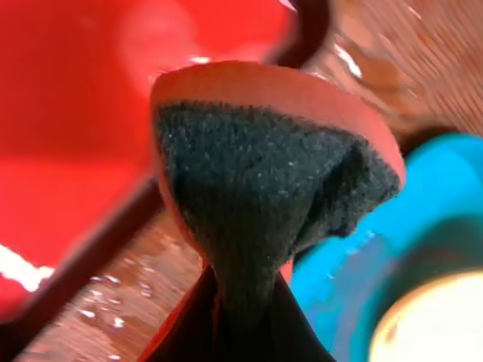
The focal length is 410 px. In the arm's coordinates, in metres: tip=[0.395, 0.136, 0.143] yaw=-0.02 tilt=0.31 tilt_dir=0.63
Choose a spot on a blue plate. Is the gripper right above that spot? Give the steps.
Blue plate: at (460, 223)
Going straight down, the gripper lands at: (235, 282)
Error right in the picture ≈ 0.210 m
Error up in the picture ≈ -0.081 m, after correcting for the viewing angle (in raw pixels, the point is above the landing spot)
Picture right, in the arm's axes = (cos(yaw), sin(yaw)) = (cos(-0.02), sin(-0.02)) = (1.000, -0.020)
Picture up, in the arm's axes = (-sin(yaw), cos(yaw)) = (0.020, 1.000)
Move = error right · picture right + error up · picture up = 0.210 · (1.000, -0.020) + (-0.081) · (0.020, 1.000) = (0.208, -0.085) m
Goal = tip + move = (0.395, 0.136) + (0.208, -0.085) = (0.603, 0.051) m
Length of the move = √(0.208² + (-0.085)²) = 0.225 m
Lined up (within 0.02 m)? 0.225 ≥ 0.02, so no
